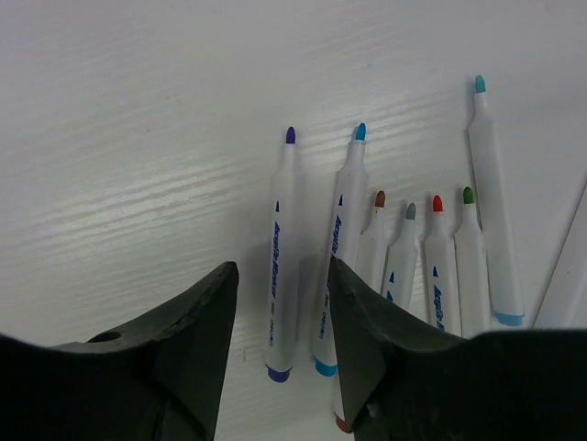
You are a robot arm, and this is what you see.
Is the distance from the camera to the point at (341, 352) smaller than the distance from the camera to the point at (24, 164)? Yes
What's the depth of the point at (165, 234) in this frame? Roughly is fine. Around 0.16 m
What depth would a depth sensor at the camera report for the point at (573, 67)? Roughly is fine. Around 0.16 m
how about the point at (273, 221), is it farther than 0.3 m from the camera No
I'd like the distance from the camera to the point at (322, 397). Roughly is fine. Around 0.17 m
